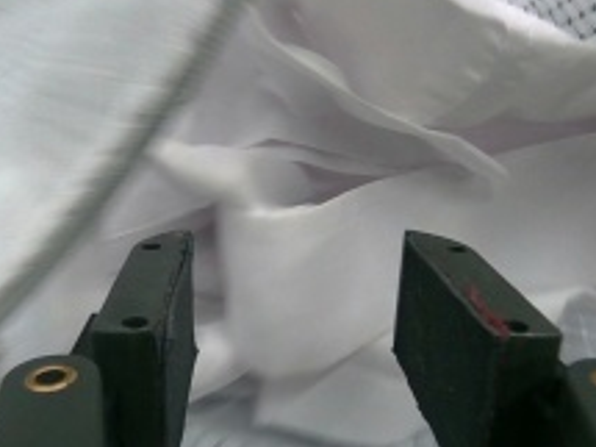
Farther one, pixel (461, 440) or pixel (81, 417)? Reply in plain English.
Probably pixel (461, 440).
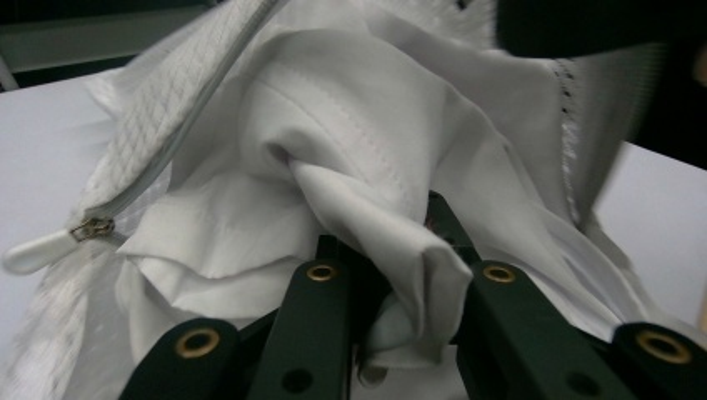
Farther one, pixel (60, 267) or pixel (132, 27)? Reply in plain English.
Probably pixel (132, 27).
